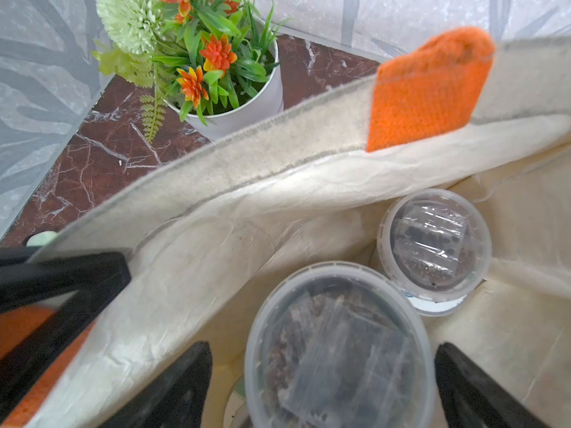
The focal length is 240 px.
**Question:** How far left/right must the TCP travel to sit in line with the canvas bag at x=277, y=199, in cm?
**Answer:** Close to 2.2 centimeters to the left.

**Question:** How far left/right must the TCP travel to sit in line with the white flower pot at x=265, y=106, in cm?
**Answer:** Close to 6.1 centimeters to the left.

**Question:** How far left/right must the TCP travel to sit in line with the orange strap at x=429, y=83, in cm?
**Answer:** Close to 3.4 centimeters to the right.

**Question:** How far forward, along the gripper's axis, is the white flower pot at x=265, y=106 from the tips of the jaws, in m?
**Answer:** Still 0.213 meters.

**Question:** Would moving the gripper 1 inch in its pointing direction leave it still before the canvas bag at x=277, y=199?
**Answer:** Yes

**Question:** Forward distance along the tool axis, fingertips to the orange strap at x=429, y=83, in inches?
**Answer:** 0.9 inches along the approach axis.

